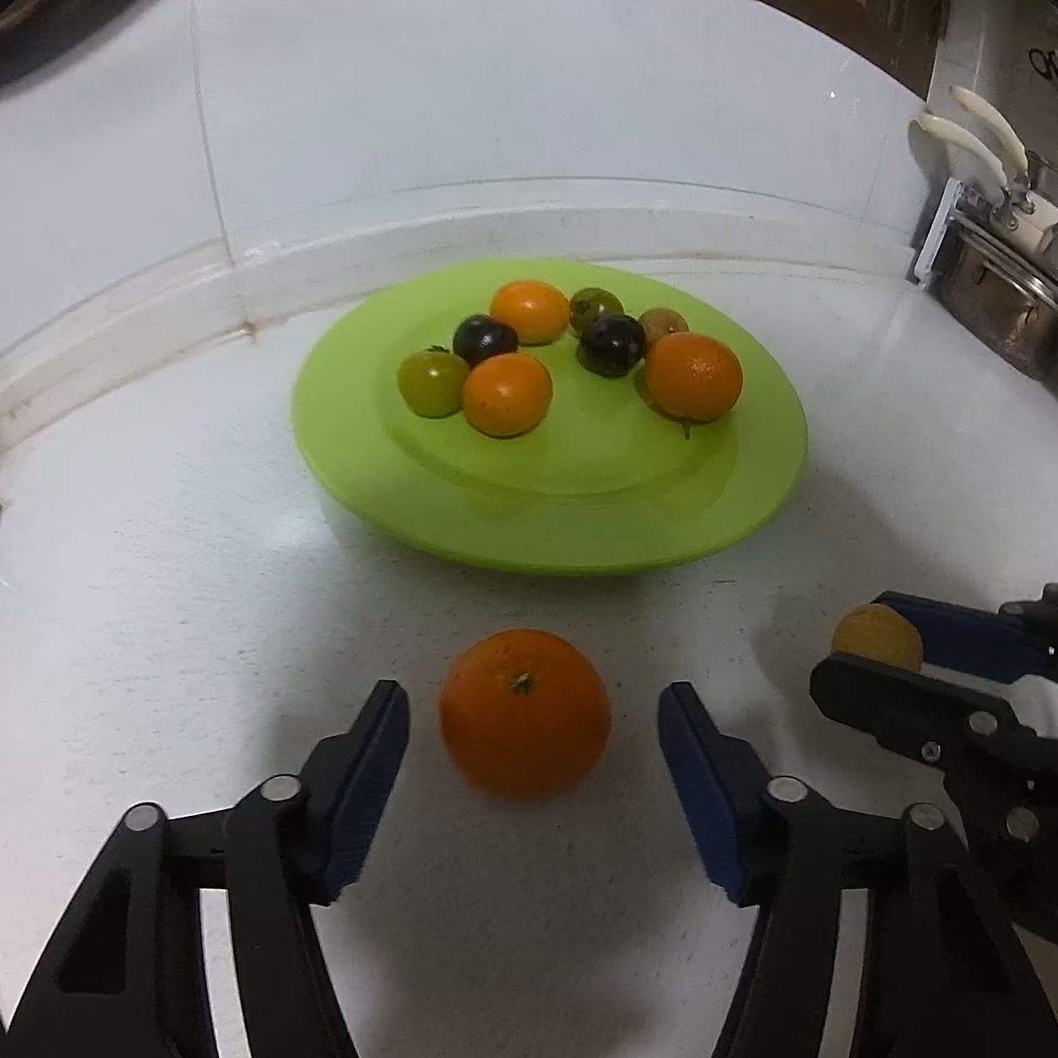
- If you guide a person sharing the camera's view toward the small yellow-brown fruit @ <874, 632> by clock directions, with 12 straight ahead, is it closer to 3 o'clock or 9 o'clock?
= 3 o'clock
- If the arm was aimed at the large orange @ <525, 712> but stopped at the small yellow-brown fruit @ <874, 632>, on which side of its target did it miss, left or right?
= right
